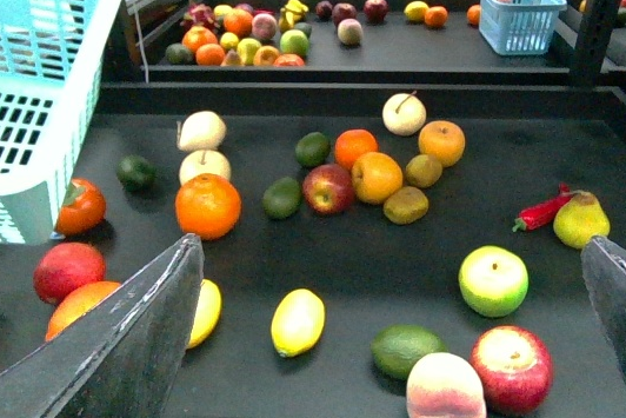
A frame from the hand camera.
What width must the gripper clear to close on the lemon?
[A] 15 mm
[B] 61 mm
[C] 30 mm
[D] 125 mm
B

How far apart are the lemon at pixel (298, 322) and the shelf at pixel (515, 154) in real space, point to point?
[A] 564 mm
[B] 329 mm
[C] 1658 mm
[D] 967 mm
A

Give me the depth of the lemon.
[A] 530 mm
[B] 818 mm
A

